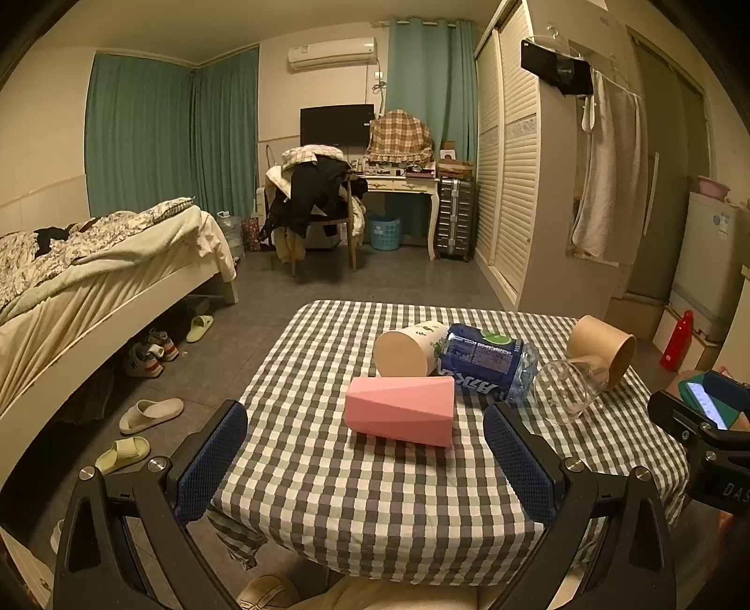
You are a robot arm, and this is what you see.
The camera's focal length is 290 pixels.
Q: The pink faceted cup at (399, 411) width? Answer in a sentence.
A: To fit around the pink faceted cup at (399, 411), the fingers should spread 57 mm.
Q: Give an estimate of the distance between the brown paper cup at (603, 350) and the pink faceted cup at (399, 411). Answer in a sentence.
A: The pink faceted cup at (399, 411) lies at a distance from the brown paper cup at (603, 350) of about 288 mm.
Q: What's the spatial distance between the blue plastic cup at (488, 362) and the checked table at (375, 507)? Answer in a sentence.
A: The distance of the blue plastic cup at (488, 362) from the checked table is about 183 mm.
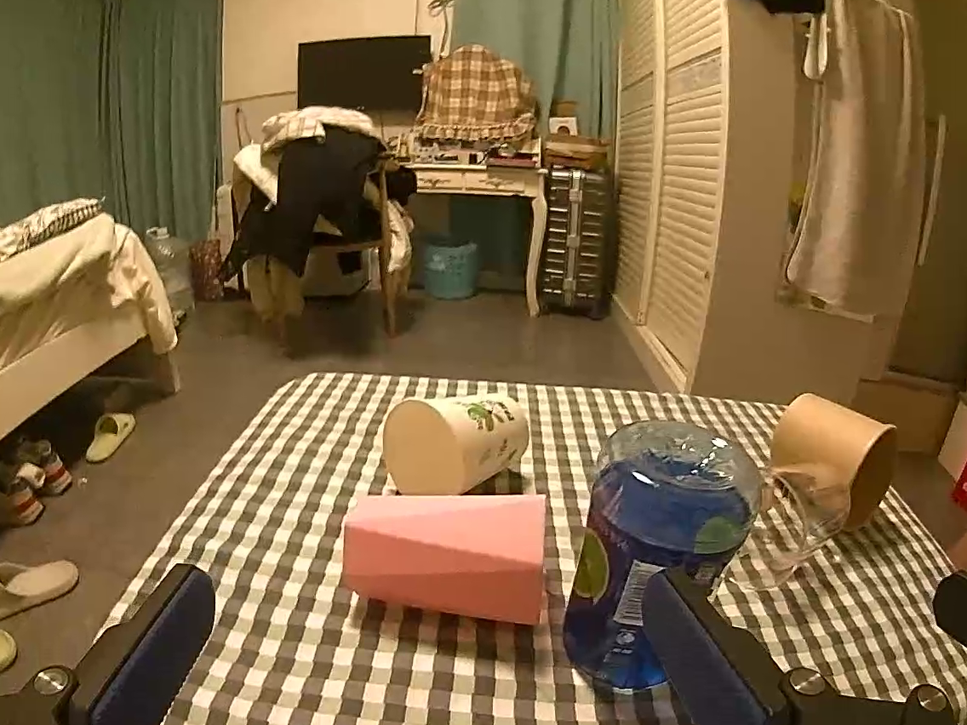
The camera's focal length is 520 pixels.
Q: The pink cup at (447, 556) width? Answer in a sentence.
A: To fit around the pink cup at (447, 556), the fingers should spread 56 mm.
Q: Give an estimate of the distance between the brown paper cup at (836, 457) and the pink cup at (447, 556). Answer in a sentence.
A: The pink cup at (447, 556) lies at a distance from the brown paper cup at (836, 457) of about 283 mm.
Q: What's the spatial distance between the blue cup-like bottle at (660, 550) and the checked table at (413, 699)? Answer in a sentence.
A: The distance of the blue cup-like bottle from the checked table is about 122 mm.
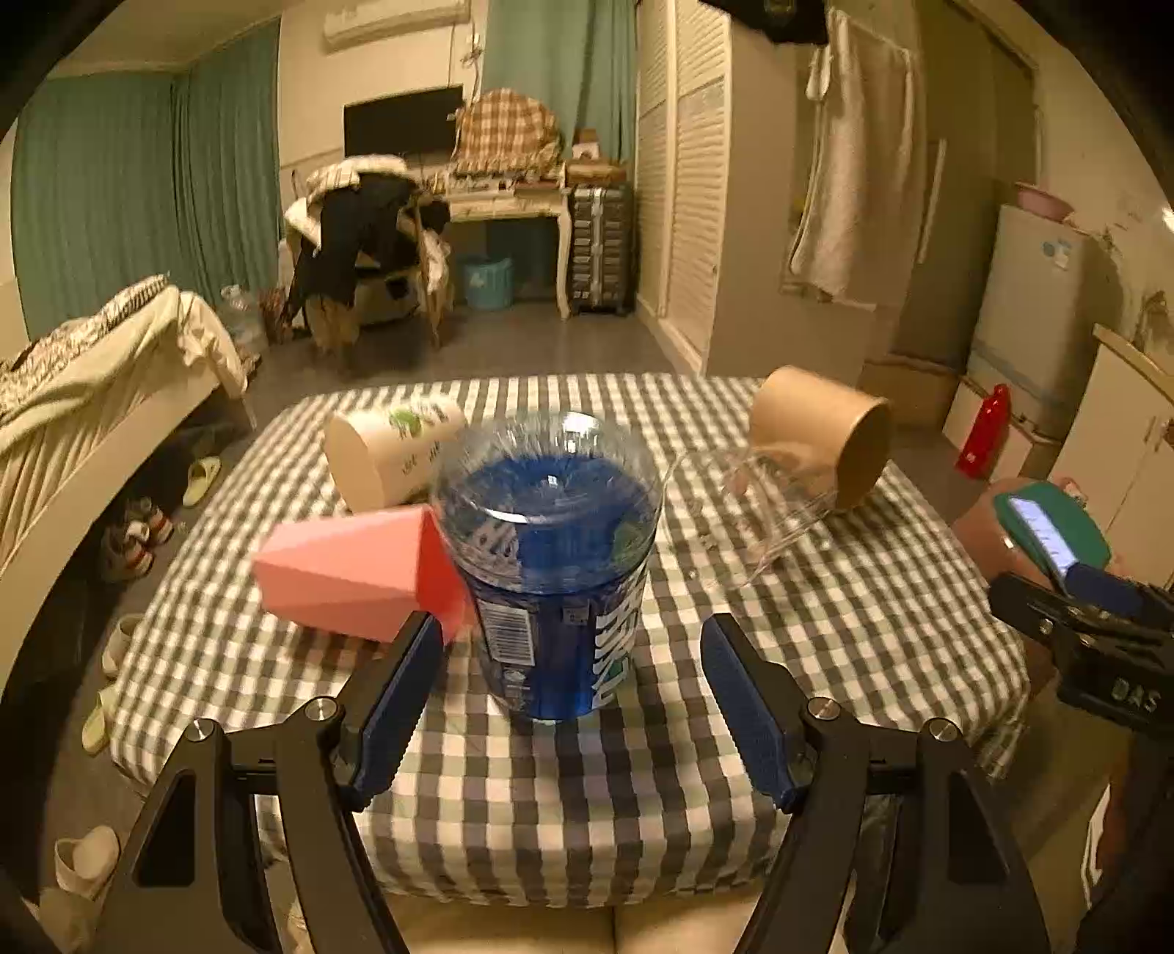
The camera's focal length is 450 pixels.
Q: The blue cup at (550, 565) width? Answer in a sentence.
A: To fit around the blue cup at (550, 565), the fingers should spread 57 mm.
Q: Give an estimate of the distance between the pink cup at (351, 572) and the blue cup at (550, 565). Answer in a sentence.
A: The blue cup at (550, 565) lies at a distance from the pink cup at (351, 572) of about 99 mm.
